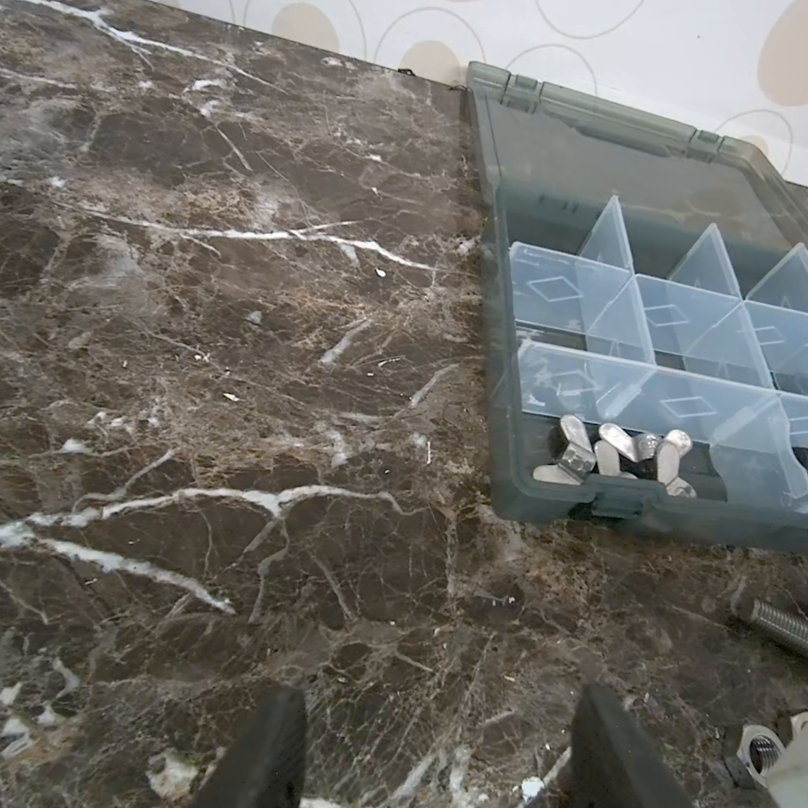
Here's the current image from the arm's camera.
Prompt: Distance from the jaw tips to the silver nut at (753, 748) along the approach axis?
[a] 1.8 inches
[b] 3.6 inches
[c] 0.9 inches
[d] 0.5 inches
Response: [b]

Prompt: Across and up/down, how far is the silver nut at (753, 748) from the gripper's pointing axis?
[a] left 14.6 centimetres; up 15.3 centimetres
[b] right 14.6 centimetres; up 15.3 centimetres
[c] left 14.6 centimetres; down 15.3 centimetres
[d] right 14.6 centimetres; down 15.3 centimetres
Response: [d]

